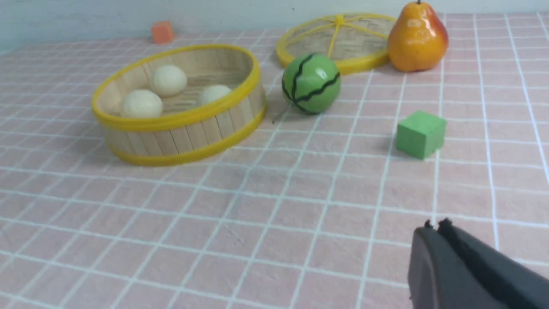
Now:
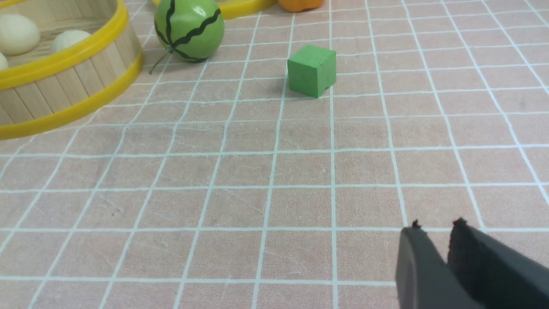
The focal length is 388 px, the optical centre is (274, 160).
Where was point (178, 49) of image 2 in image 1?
[299, 105]
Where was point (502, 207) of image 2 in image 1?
out of view
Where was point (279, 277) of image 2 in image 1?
out of view
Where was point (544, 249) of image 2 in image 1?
out of view
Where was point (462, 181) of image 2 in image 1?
out of view
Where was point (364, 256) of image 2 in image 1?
out of view
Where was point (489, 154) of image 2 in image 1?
out of view
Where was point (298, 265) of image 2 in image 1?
out of view
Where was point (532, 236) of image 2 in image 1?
out of view
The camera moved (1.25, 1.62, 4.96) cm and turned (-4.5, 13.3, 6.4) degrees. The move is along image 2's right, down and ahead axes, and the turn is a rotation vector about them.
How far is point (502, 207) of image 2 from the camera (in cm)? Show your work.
In image 1: out of view, so can't triangulate
Depth ≈ 26.3 cm
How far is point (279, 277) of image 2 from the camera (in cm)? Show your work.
In image 1: out of view, so can't triangulate
Depth ≈ 24.8 cm
